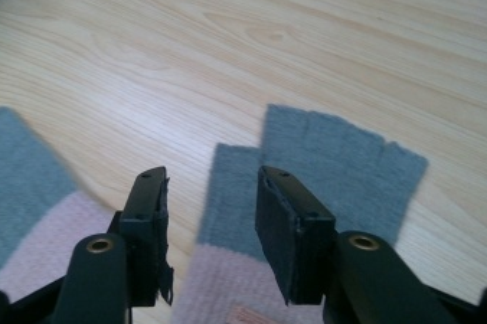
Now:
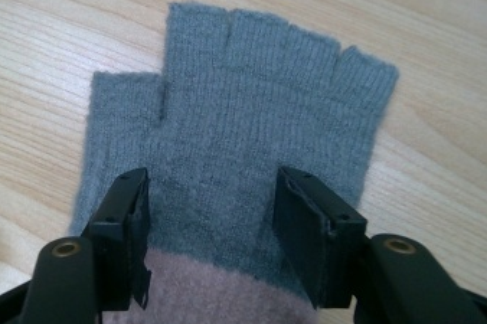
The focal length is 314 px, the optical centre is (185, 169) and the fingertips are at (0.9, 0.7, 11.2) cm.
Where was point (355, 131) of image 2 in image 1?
[392, 199]
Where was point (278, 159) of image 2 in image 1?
[337, 210]
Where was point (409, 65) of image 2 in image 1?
[440, 157]
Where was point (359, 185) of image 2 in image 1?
[394, 236]
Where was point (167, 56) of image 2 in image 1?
[265, 137]
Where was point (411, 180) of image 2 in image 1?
[437, 239]
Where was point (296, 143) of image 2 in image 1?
[349, 202]
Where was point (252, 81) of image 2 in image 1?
[321, 158]
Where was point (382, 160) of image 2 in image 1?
[414, 222]
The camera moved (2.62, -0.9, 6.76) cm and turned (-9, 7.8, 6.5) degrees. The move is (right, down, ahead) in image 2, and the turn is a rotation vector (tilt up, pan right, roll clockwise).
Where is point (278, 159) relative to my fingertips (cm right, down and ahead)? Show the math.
In image 1: (337, 210)
Lens distortion: small
Corrected for the turn = (337, 210) rotated by (9, -7.8, -6.5) degrees = (287, 146)
Disparity in y = 146 - 159 = -13 px
Pixels from centre = 146 - 169 = -23 px
Depth = (focal length · move down - pixels from centre · move ahead) / disparity = (314 · (-0.9) - (-23) · 6.76) / (-13) = (-282.6 - (-155.48)) / (-13) = -127.12 / (-13) = 9.8 cm
Right of the camera = (x - centre x) · depth / focal length = (278 - 185) · 9.8 / 314 = 2.9 cm
Down from the camera = (y - centre y) · depth / focal length = (159 - 169) · 9.8 / 314 = -0.3 cm
From the fingertips = (right, down, depth) - fingertips = (2.9, -0.3, 9.8) - (0.9, 0.7, 11.2) = (2.0, -1.0, -1.4) cm
Between the fingers? maybe
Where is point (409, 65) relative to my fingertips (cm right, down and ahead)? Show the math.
In image 1: (440, 157)
Lens distortion: small
Corrected for the turn = (440, 157) rotated by (9, -7.8, -6.5) degrees = (375, 86)
Disparity in x = 375 - 409 = -34 px
Pixels from centre = 375 - 185 = 190 px
Depth = (focal length · move right - pixels from centre · move ahead) / disparity = (314 · 2.62 - 190 · 6.76) / (-34) = (822.68 - 1284.4) / (-34) = -461.72 / (-34) = 13.6 cm
Right of the camera ≈ 9.8 cm
Down from the camera ≈ -4.6 cm
From the fingertips = (right, down, depth) - fingertips = (9.8, -4.6, 13.6) - (0.9, 0.7, 11.2) = (8.9, -5.3, 2.4) cm
Between the fingers? no
